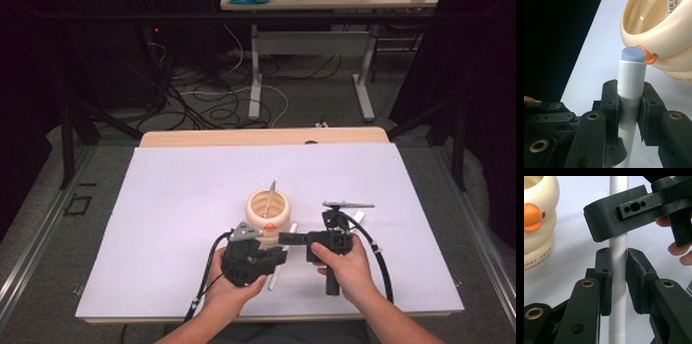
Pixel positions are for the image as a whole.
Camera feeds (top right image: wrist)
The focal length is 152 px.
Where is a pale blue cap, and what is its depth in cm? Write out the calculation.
Position in the image: (632, 55)
Endpoints: (622, 54), (645, 54)
Size in the image = 645 − 622 = 23 px
True size ≈ 1.2 cm
Depth = focal length × true size ÷ size in the image = 152 × 1.2 ÷ 23 = 7.9 cm
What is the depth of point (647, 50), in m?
0.125
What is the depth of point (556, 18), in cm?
100.0
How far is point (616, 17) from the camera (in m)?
0.390
